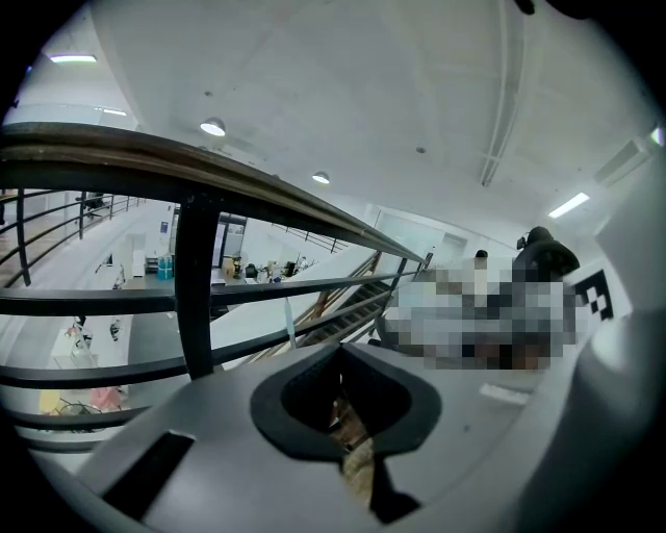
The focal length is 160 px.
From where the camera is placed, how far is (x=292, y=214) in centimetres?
29.4

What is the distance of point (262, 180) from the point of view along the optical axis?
22.0 cm

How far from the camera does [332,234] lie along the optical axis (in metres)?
0.423

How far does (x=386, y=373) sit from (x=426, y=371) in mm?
20

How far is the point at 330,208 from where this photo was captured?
0.362m

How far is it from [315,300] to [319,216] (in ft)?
9.590

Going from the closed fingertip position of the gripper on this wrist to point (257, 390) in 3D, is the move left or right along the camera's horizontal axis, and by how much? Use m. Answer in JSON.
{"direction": "left", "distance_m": 0.040}

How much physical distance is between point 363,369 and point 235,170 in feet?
0.891

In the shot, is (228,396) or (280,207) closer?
(228,396)

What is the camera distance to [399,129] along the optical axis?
88.53 inches

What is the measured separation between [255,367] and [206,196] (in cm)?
23.0

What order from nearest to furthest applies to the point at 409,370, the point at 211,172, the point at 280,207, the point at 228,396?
1. the point at 228,396
2. the point at 409,370
3. the point at 211,172
4. the point at 280,207

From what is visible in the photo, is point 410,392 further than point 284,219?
No

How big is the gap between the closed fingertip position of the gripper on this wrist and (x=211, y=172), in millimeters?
251

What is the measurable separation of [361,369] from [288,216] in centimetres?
28.1

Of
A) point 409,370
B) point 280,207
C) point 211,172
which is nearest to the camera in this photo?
point 409,370

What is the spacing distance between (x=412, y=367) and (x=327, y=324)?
0.606 m

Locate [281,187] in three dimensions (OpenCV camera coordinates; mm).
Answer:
(-94, -134, 251)

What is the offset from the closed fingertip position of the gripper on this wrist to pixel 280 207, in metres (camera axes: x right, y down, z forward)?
(-0.107, -0.156, 0.155)

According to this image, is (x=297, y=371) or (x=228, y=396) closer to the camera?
(x=228, y=396)

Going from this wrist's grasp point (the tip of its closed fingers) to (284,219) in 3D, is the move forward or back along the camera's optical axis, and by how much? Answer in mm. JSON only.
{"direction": "forward", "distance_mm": 178}

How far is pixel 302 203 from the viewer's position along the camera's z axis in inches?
11.67

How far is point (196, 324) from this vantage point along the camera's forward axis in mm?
223

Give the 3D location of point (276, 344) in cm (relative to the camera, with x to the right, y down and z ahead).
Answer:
(-17.7, 24.0, 42.6)

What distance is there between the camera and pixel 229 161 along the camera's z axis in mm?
173

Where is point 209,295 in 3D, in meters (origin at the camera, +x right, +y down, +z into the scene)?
(-0.222, 0.055, 0.233)

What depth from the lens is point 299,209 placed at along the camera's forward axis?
0.973 ft
